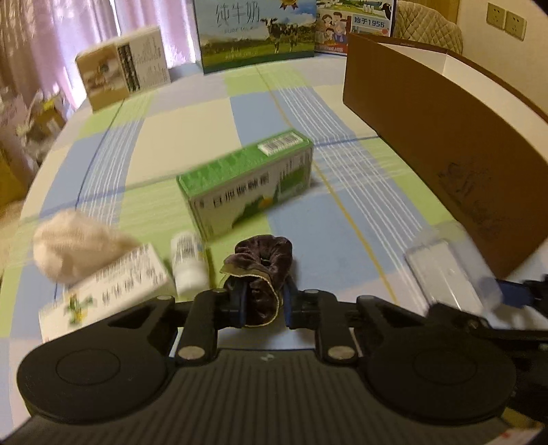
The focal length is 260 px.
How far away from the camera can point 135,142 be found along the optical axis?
319mm

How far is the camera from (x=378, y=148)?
11.36 inches

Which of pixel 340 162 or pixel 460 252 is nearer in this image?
pixel 460 252

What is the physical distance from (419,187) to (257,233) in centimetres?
18.2

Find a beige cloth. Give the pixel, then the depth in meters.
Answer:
(75,249), 0.143 meters

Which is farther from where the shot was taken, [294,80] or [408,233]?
[294,80]

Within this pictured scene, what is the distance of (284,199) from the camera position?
0.763ft

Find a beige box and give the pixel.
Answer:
[123, 71]

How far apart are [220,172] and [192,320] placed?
5.02 inches

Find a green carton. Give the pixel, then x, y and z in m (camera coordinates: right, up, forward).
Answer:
(247, 181), at (-0.015, 0.028, 0.191)

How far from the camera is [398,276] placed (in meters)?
0.181

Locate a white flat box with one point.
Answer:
(106, 294)

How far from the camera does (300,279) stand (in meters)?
0.186

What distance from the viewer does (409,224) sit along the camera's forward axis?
213mm

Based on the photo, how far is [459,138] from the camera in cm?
17.8

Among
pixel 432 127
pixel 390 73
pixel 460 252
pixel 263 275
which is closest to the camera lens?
pixel 263 275

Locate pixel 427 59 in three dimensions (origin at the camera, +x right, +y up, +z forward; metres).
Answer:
(0.284, 0.282, 0.323)

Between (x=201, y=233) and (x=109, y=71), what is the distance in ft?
1.398

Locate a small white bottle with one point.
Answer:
(188,263)

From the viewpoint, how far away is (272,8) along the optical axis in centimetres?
40.0

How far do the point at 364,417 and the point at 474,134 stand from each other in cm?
23.1

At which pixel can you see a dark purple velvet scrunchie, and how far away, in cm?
(263, 259), 14.4 cm

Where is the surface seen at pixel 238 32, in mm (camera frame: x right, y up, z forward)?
(-59, 381, 420)
